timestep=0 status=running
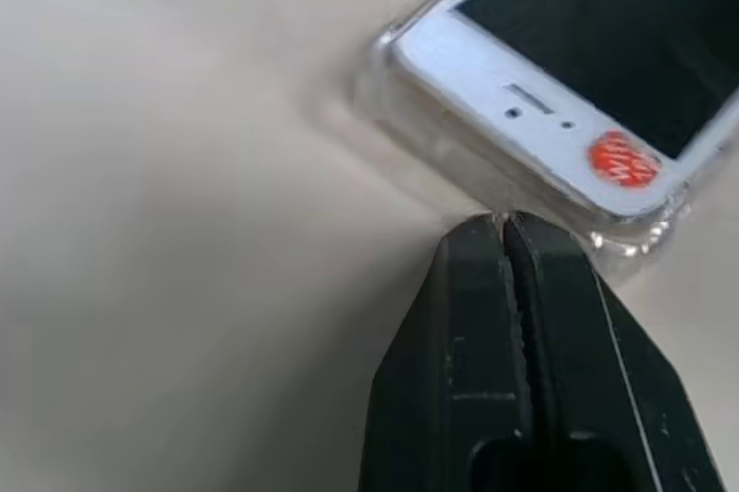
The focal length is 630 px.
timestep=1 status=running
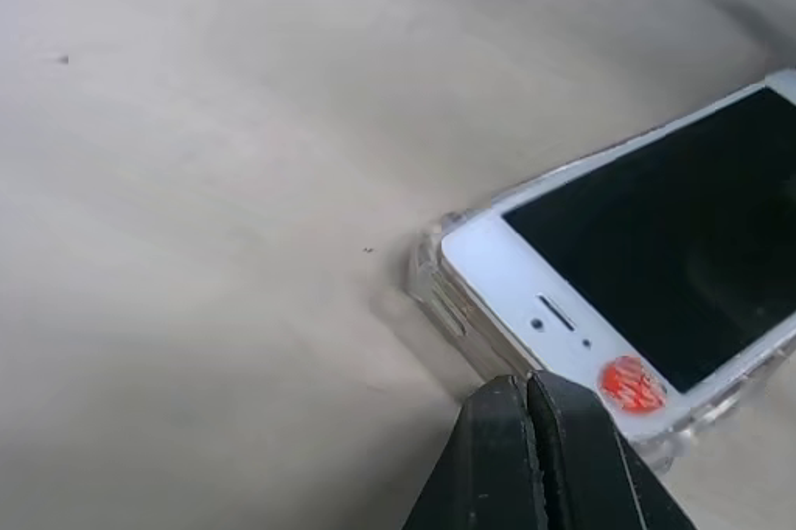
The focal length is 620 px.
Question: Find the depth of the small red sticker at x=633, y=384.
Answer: around 0.107 m

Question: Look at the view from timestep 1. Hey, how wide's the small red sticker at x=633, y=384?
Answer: around 0.011 m

